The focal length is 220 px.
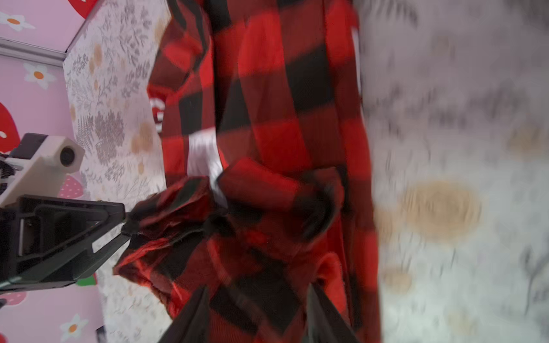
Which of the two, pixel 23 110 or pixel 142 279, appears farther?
pixel 23 110

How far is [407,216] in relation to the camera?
0.156 m

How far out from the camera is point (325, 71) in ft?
0.509

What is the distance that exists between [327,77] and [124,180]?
41.0 cm

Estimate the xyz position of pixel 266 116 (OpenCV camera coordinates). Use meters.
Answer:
(-0.007, -0.041, 0.176)

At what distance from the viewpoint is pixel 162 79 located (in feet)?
0.809

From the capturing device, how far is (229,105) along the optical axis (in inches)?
7.17

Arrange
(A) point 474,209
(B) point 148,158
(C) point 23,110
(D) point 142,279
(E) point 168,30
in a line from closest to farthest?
(A) point 474,209 → (D) point 142,279 → (E) point 168,30 → (B) point 148,158 → (C) point 23,110

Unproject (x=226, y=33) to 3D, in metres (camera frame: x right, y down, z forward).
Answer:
(-0.047, -0.125, 0.208)

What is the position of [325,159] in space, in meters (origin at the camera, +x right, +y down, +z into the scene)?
(0.037, -0.008, 0.162)

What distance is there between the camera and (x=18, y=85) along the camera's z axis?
0.494m

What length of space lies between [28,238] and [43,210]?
0.019 metres

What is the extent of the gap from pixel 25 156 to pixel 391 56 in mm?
266

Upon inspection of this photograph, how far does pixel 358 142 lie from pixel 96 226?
221 millimetres

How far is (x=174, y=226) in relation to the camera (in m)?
0.206

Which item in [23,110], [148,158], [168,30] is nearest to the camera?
[168,30]

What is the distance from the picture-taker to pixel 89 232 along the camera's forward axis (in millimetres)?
173

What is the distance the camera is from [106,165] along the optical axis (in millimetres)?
434

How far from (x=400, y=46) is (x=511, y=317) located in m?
0.164

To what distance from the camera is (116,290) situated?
1.569 ft

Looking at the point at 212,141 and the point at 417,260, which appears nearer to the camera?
the point at 417,260

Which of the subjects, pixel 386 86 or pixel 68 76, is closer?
pixel 386 86

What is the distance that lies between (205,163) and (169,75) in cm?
11.3
